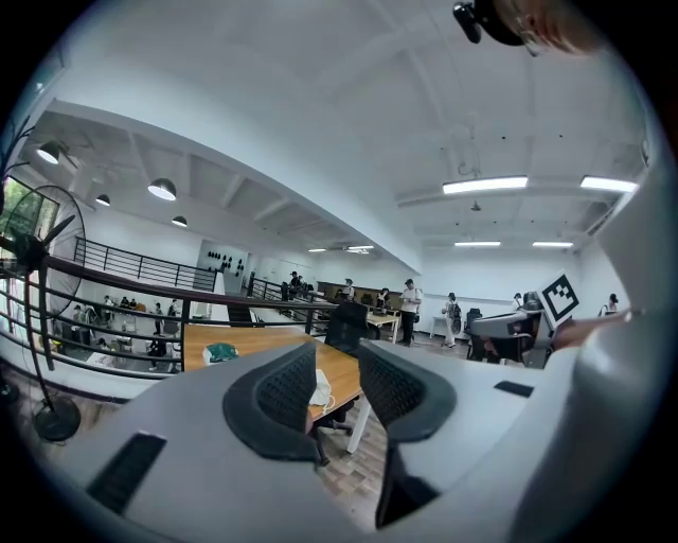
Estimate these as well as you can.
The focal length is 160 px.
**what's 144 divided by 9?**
16

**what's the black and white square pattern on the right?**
A fiducial marker

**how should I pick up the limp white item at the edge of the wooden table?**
Pinch it gently, lift slowly

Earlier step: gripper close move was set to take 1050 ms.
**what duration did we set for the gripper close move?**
It was set to 1050 ms.

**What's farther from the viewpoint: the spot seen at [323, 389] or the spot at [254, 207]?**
the spot at [254, 207]

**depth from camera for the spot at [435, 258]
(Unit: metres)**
5.21m

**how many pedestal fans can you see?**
There is one pedestal fan.

